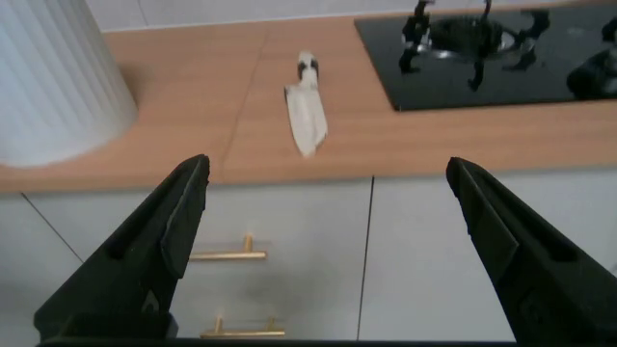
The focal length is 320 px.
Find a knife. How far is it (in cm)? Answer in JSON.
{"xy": [306, 104], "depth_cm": 38.2}
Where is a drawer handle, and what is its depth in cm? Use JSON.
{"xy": [227, 255], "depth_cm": 42.4}
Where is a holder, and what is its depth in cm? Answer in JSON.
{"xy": [53, 82], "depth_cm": 31.2}
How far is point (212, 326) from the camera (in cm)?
62.1
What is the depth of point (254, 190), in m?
0.365
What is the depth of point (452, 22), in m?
0.586
